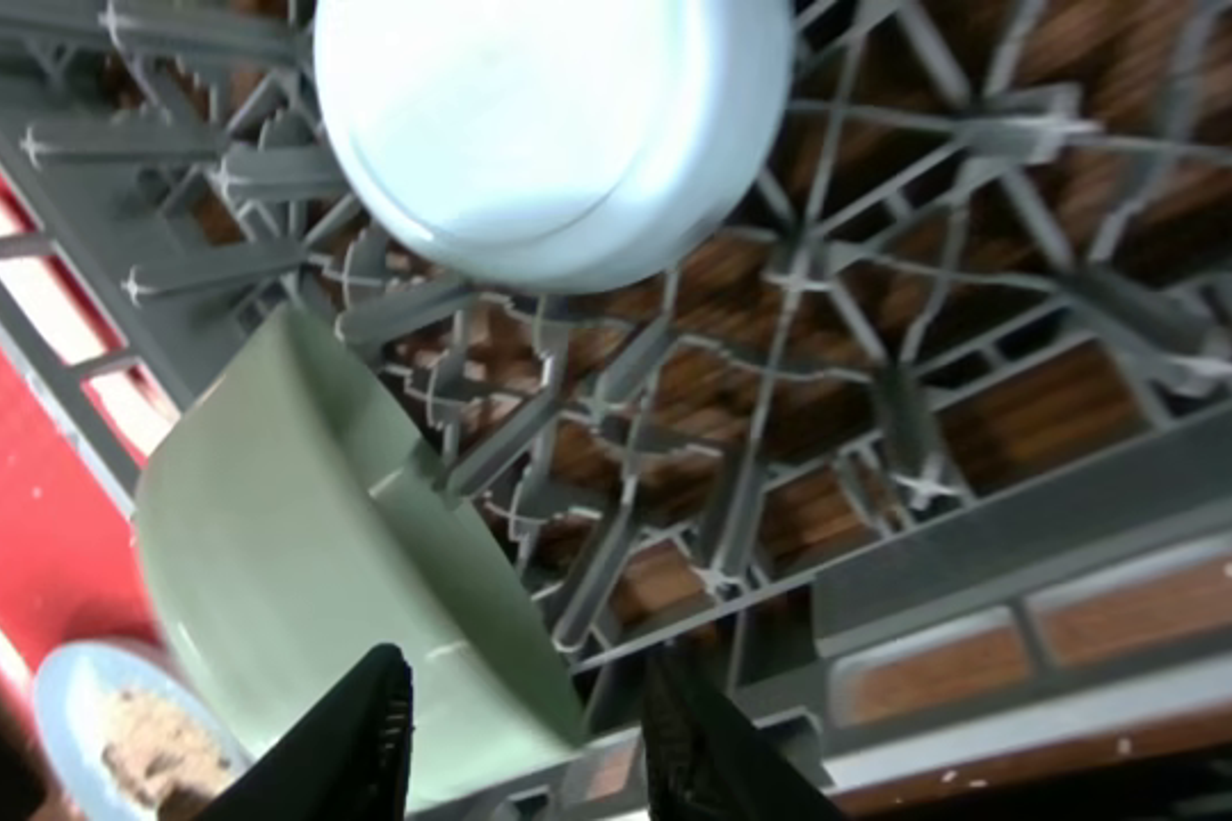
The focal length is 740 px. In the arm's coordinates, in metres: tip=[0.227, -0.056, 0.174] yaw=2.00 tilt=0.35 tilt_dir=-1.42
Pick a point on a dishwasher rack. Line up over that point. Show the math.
Dishwasher rack: at (989, 580)
Where the gripper would land: (700, 354)
Error right in the image: about 0.087 m
Error up in the image: about -0.045 m
Image right, in the arm's axes = (cos(yaw), sin(yaw)) = (cos(2.00), sin(2.00)) = (-0.416, 0.909)
Image up, in the arm's axes = (-sin(yaw), cos(yaw)) = (-0.909, -0.416)
Move = error right * image right + error up * image up = 0.087 * (-0.416, 0.909) + (-0.045) * (-0.909, -0.416) = (0.005, 0.098) m
Target = tip + move = (0.227, -0.056) + (0.005, 0.098) = (0.232, 0.042) m
Length of the move = sqrt(0.005^2 + 0.098^2) = 0.098 m
Already lined up (within 0.02 m)? 0.098 >= 0.02, so no
